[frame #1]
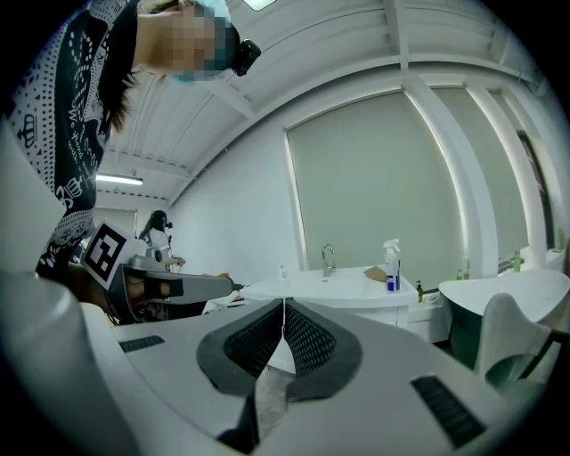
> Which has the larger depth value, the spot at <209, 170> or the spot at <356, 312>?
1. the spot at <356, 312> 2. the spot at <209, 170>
2
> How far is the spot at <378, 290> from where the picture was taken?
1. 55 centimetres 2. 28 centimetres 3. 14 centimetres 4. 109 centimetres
1
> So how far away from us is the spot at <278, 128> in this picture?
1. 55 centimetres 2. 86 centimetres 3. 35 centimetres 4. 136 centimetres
4
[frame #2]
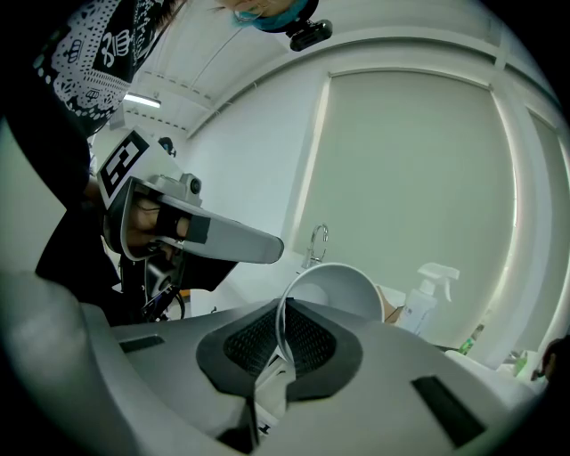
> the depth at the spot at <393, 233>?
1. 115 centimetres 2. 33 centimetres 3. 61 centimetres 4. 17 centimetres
3
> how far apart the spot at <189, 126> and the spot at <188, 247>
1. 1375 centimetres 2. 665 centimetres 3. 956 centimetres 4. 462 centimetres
4
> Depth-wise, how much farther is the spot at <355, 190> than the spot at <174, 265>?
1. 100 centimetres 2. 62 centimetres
2
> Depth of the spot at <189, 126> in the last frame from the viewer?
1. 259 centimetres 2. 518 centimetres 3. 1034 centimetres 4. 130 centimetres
1
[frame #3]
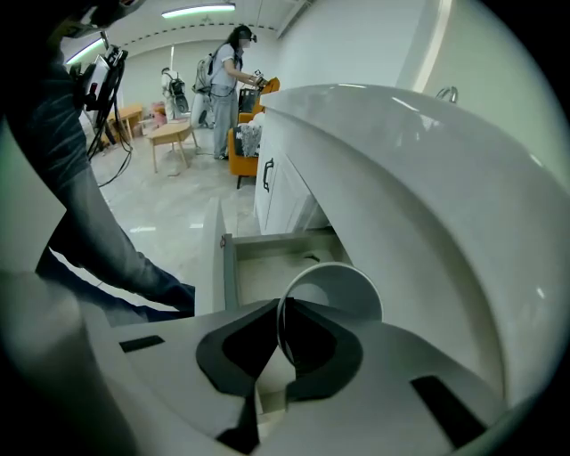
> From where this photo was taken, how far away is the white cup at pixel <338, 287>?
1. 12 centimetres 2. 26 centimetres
1
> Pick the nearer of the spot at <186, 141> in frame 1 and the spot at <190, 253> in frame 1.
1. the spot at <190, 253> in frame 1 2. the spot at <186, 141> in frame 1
2
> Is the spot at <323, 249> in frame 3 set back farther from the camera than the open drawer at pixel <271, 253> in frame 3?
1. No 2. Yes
2
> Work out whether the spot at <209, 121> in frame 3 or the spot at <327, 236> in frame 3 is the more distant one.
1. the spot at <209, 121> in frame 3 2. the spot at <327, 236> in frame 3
1
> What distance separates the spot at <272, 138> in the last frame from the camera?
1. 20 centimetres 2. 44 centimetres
2
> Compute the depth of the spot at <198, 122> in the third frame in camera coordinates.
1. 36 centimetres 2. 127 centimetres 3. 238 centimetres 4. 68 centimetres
3
